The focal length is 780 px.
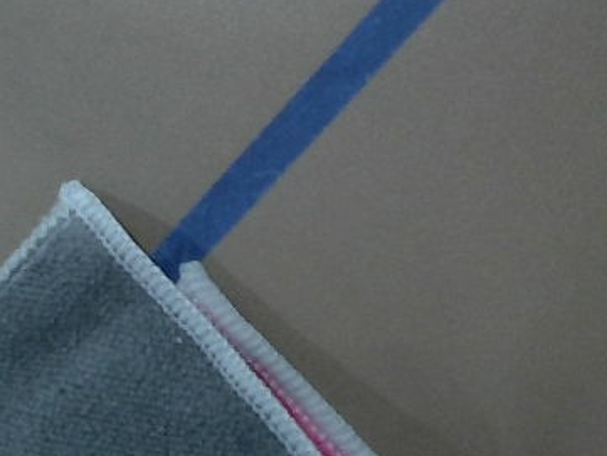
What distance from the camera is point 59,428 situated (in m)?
0.189

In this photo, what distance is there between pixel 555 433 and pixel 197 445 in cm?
7.8

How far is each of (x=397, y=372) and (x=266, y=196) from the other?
1.90 inches

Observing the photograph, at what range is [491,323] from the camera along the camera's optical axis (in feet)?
0.560

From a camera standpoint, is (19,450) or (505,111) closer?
(505,111)

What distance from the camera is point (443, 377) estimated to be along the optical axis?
0.570 ft

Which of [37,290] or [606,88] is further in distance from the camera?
[37,290]

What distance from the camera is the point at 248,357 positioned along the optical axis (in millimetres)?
181

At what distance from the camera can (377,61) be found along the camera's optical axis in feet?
0.558

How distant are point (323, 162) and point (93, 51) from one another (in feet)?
0.207

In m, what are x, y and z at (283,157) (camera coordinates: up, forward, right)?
(0.016, 0.176, -0.005)

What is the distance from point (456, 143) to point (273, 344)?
6.1 centimetres

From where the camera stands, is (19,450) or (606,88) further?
(19,450)

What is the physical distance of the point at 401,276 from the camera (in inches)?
6.83

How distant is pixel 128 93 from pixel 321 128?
0.157 feet

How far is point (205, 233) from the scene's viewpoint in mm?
182

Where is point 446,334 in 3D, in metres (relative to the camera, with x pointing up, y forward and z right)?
(-0.023, 0.173, 0.030)

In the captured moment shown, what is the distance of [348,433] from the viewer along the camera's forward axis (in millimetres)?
178

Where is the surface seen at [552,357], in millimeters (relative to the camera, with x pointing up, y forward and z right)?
(-26, 169, 51)

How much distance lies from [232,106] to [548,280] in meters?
0.077

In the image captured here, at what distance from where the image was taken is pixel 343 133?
173mm
